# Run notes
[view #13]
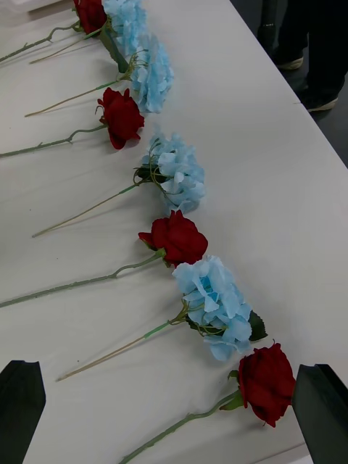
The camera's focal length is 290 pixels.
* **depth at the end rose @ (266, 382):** 324 mm
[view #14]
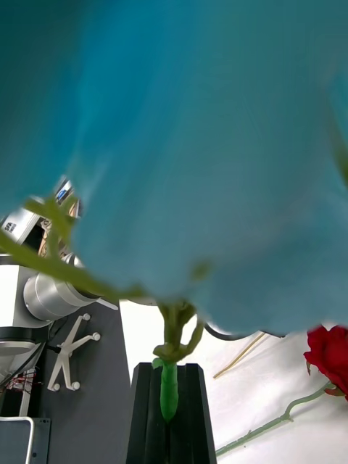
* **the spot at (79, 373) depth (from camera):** 2315 mm
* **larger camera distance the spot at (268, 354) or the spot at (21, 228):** the spot at (21, 228)
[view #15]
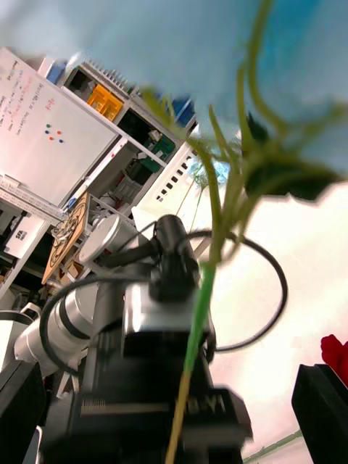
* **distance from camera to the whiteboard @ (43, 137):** 2210 mm
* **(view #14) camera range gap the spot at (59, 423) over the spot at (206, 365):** 1691 mm
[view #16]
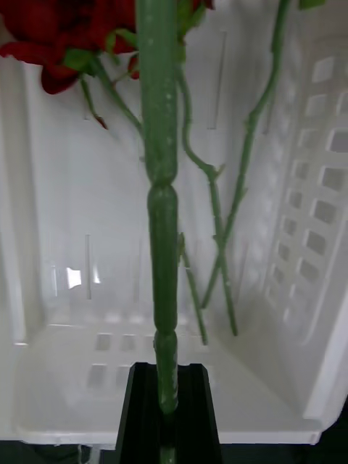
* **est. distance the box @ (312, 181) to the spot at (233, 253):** 101 mm
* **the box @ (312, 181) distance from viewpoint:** 234 mm
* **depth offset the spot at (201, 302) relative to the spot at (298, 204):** 60 mm
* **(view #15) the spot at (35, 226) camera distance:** 3092 mm
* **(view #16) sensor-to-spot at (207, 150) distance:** 255 mm
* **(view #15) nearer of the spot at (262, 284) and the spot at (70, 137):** the spot at (262, 284)
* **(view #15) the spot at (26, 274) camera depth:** 3574 mm
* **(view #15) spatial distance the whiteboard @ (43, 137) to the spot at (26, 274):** 2041 mm
